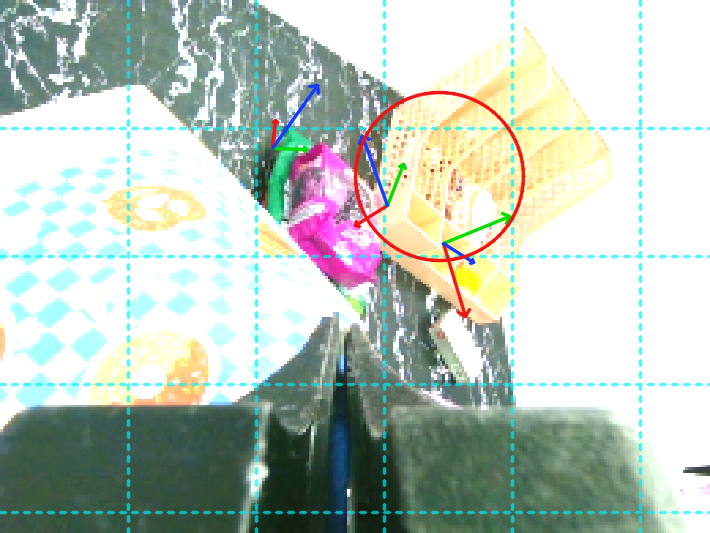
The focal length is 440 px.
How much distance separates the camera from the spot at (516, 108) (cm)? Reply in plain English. From where the picture was taken, the spot at (516, 108) is about 70.8 centimeters away.
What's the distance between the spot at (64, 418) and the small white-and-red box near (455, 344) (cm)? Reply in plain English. As the crow flies, the spot at (64, 418) to the small white-and-red box near (455, 344) is 72.8 centimeters.
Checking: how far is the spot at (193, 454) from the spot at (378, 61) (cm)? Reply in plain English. Measured point to point, the spot at (193, 454) and the spot at (378, 61) are 91.3 centimeters apart.
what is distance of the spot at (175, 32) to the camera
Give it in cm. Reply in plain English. The spot at (175, 32) lies at roughly 56.0 centimeters from the camera.
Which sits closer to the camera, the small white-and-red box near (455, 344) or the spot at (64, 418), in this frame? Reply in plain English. Comparing the small white-and-red box near (455, 344) with the spot at (64, 418), the nearer to the camera is the spot at (64, 418).
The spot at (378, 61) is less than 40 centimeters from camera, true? nope
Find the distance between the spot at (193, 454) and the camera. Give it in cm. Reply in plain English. The spot at (193, 454) is at a depth of 3.1 centimeters.
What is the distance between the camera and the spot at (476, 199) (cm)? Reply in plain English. Measured from the camera, the spot at (476, 199) is 79.4 centimeters away.
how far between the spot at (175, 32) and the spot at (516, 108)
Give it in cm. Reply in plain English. The segment joining the spot at (175, 32) and the spot at (516, 108) has a length of 52.5 centimeters.
